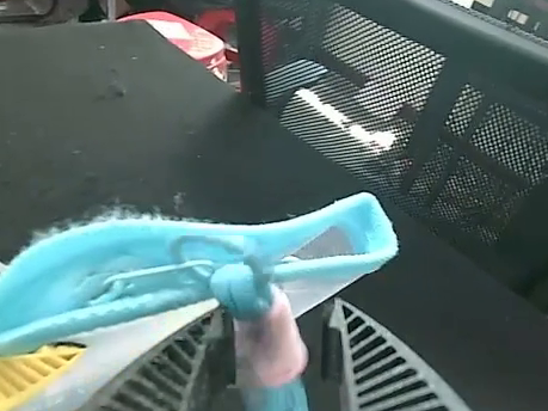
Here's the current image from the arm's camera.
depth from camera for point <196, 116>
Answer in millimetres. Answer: It's about 555 millimetres away.
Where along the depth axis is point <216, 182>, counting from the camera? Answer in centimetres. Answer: Estimated at 48.4 centimetres.
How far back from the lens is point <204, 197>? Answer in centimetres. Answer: Around 46.2 centimetres.
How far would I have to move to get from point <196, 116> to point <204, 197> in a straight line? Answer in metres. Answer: Roughly 0.126 metres.
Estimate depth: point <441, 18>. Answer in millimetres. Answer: It's 466 millimetres away.
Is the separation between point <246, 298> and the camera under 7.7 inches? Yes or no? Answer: yes
